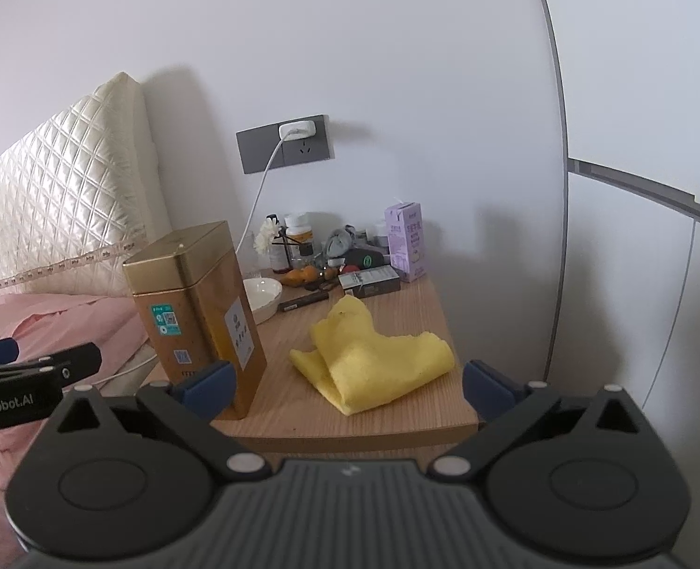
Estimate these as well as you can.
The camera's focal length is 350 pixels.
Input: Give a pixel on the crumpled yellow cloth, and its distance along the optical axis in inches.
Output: <376, 358>, 12.5 in
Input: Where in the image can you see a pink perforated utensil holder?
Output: No pink perforated utensil holder visible.
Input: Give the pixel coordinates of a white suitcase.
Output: No white suitcase visible.
